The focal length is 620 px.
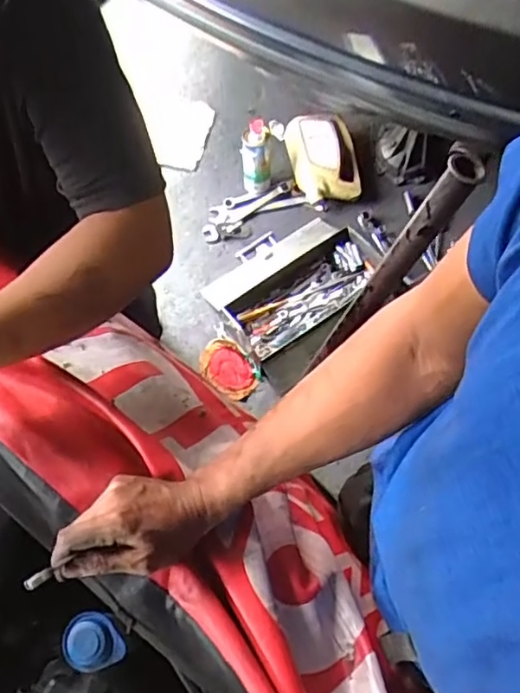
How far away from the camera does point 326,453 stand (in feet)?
1.759

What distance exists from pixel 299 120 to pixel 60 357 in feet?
5.103

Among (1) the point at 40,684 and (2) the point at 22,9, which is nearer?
(2) the point at 22,9

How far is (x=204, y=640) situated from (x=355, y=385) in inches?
10.55

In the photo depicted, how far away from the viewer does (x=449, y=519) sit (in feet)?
1.216

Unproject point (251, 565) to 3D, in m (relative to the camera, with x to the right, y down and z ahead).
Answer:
(-0.008, 0.201, 0.558)

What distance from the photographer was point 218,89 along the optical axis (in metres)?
2.302

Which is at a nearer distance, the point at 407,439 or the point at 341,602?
the point at 407,439

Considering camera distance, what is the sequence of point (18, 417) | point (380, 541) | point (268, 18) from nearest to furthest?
point (380, 541) < point (18, 417) < point (268, 18)

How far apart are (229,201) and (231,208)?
0.96 inches

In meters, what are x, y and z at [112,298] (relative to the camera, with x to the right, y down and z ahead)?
(-0.148, -0.048, 0.609)

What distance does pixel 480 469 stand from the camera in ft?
1.070

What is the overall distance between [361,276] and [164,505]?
146.6 centimetres

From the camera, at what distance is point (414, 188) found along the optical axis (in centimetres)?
205.7

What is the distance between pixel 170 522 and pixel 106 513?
0.180ft

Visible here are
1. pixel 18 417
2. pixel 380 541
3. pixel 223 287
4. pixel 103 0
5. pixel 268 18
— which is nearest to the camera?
pixel 380 541

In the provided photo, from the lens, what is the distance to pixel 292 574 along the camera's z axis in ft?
1.930

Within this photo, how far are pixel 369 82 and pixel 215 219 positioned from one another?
0.692m

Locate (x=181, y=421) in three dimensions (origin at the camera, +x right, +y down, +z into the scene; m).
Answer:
(-0.086, 0.082, 0.665)

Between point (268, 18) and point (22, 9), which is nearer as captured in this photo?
point (22, 9)

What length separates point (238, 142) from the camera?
7.318 ft

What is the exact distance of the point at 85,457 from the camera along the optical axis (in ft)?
1.969

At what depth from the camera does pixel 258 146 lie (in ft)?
6.373
